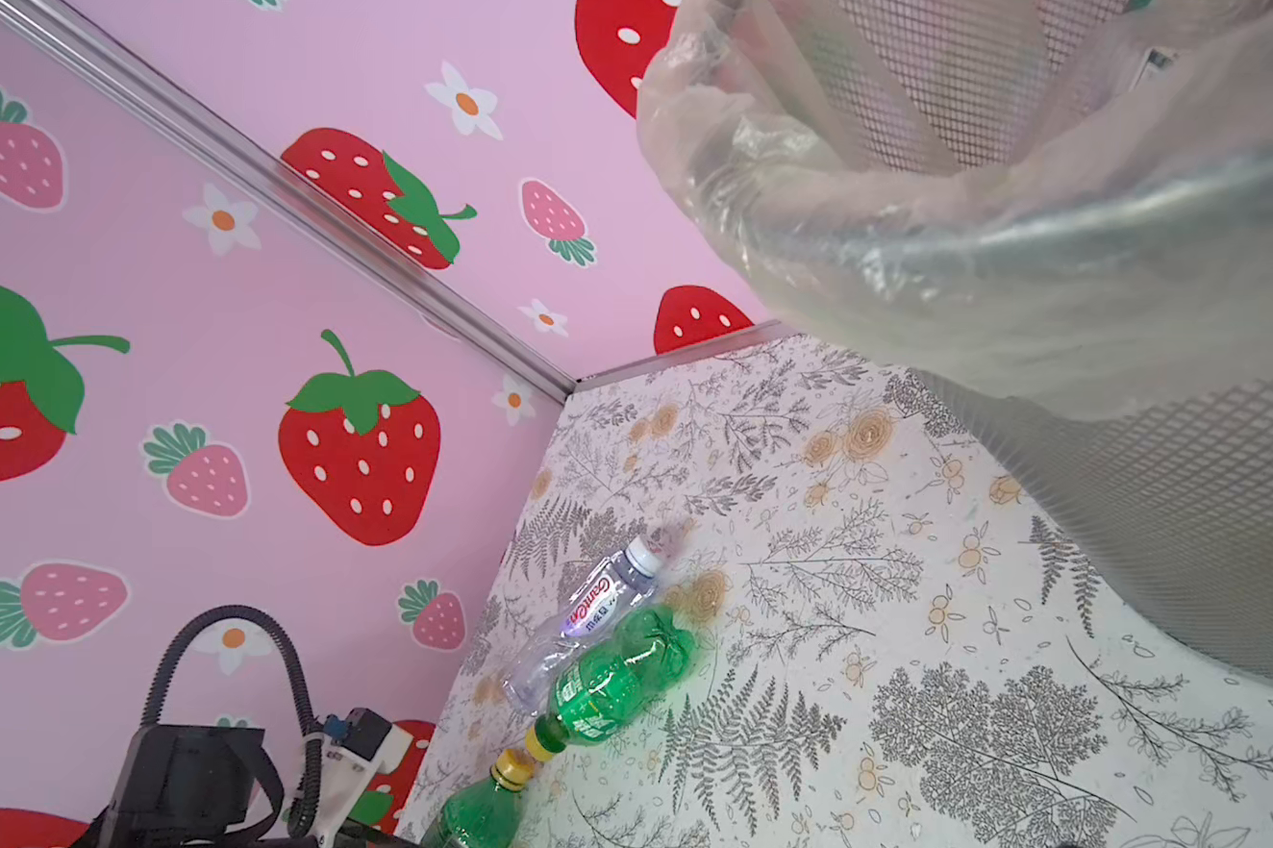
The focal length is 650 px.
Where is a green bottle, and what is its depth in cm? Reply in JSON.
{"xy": [624, 671], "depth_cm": 47.1}
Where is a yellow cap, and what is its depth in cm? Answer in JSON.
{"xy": [515, 767], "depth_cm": 52.9}
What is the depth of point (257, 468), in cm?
66.9
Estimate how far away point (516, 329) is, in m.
0.824
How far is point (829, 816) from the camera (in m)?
0.373
